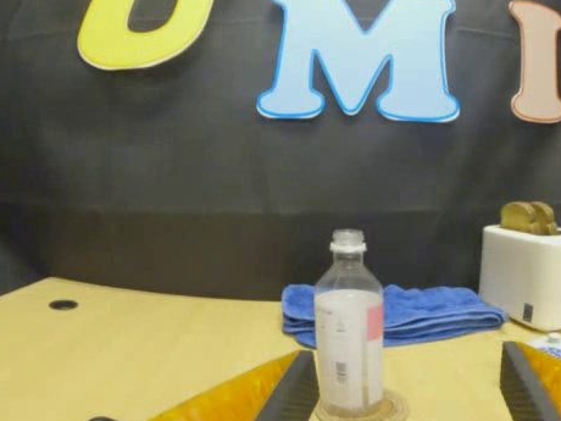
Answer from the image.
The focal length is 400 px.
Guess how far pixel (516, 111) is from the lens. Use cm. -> Somewhere near 63.8 centimetres.
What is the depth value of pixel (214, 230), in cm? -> I'd estimate 74.4 centimetres.
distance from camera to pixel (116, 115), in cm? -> It's about 75.0 centimetres away.
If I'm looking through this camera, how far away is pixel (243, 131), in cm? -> Roughly 71.9 centimetres.
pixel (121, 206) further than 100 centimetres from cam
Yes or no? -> No
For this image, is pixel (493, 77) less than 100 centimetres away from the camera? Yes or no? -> Yes
